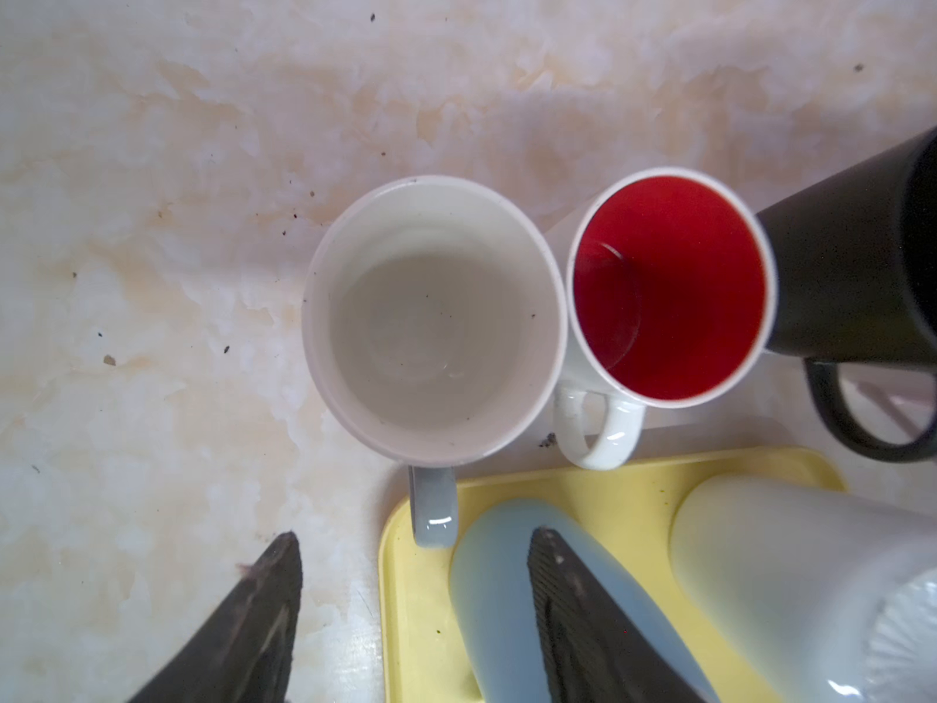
Query: At what distance from the camera does the yellow tray @ <624, 504> appear (cm)? Leave out the unit.
Result: 22
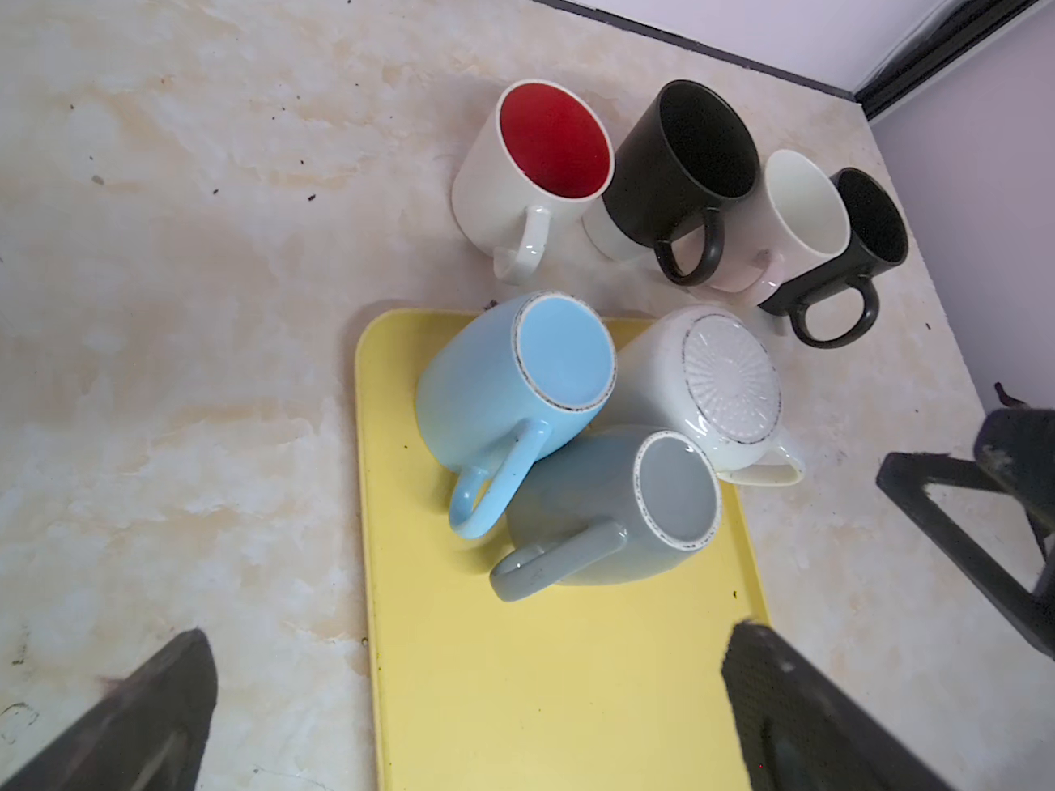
Query: At what distance from the camera does the light blue mug @ <516, 384> appear (cm)? Leave out the unit.
Result: 24
